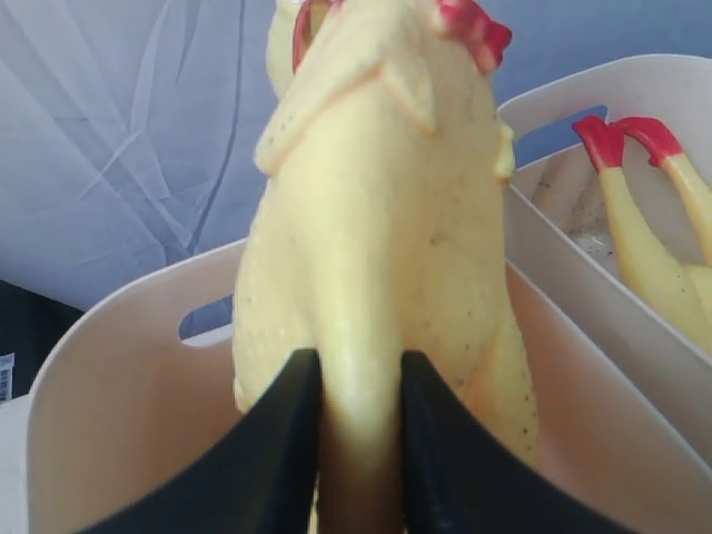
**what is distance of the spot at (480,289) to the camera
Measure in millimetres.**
131

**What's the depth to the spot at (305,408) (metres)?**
0.085

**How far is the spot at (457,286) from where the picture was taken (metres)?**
0.124

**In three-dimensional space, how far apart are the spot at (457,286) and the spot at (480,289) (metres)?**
0.009

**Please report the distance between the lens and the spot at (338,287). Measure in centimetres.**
10.2

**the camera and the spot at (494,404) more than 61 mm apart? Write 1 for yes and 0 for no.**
1

